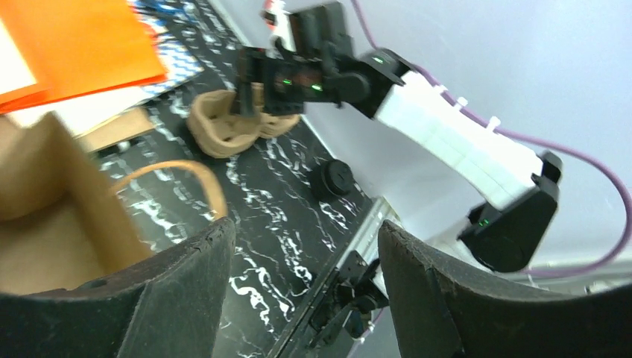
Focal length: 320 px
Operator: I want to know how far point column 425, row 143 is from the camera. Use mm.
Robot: The depth is 377mm.
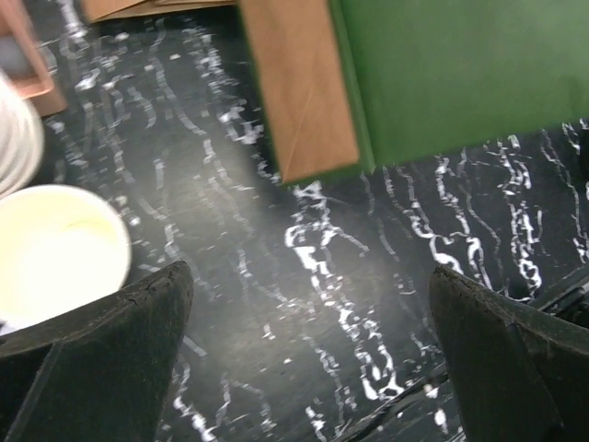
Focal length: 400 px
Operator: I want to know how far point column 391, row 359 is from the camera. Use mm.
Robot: The depth is 425mm.
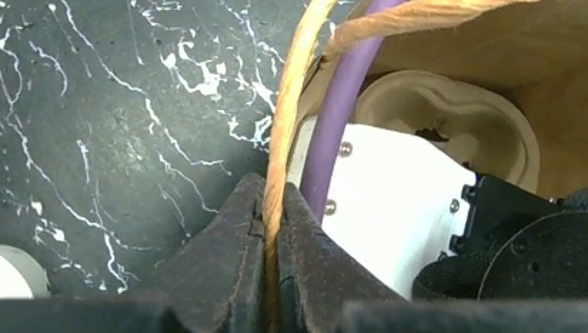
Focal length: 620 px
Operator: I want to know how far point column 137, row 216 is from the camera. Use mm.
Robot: The depth is 397mm.
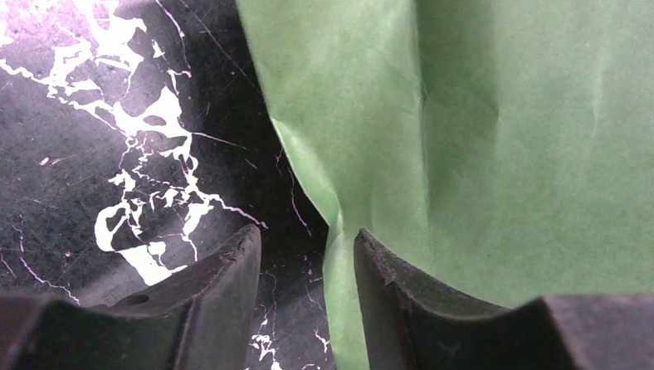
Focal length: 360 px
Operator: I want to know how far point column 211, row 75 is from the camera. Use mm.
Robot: The depth is 165mm.
